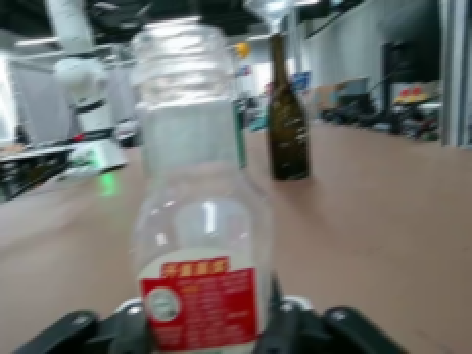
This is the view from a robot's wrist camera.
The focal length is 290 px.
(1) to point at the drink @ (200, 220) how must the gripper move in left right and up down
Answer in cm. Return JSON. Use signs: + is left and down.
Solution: {"left_cm": 0, "down_cm": -5}
